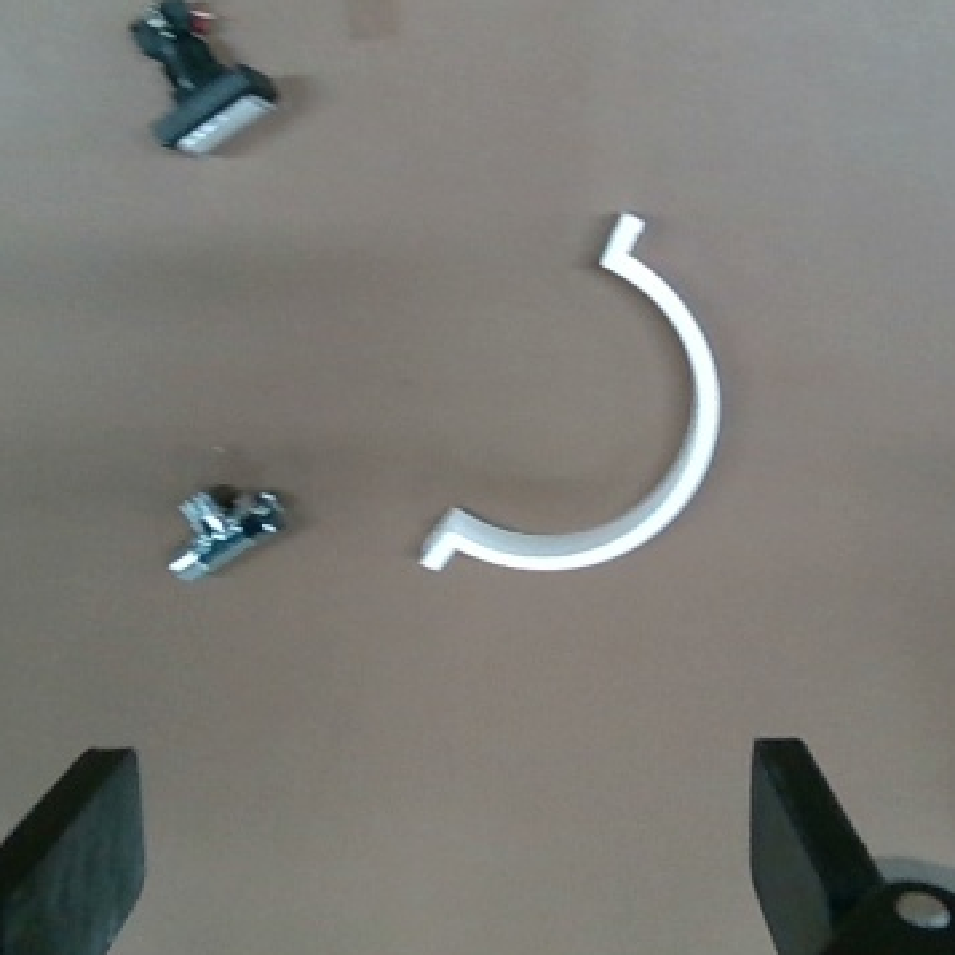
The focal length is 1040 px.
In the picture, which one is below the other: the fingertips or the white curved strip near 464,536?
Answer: The fingertips
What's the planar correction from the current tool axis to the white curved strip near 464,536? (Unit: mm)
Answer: Left by 16 millimetres and down by 45 millimetres
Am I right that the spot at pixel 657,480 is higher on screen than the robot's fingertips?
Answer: Yep
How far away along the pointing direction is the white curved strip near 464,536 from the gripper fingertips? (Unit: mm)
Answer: About 336 millimetres
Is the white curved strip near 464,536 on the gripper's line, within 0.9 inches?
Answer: Nope
